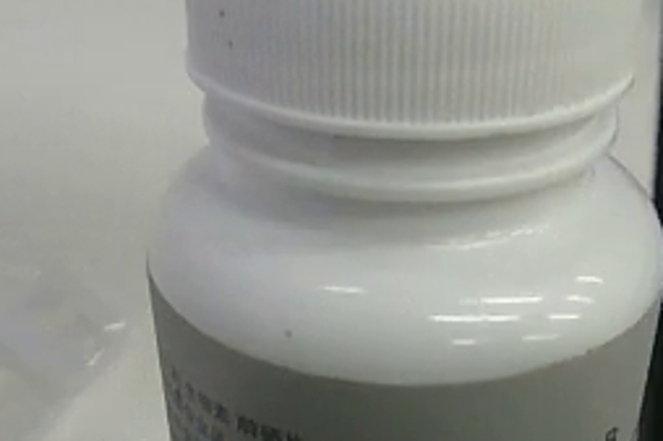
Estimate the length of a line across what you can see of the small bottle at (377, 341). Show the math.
Actual size ≈ 4.6 cm
Opposite edges: (157, 341), (651, 341)
Size in pixels = 651 - 157 = 494 px
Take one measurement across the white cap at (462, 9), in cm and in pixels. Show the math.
Actual size ≈ 3.6 cm
Opposite edges: (189, 9), (640, 9)
Size in pixels = 640 - 189 = 451 px
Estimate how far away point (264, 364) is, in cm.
8.5
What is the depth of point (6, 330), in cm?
35.6
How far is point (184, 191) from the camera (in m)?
0.092
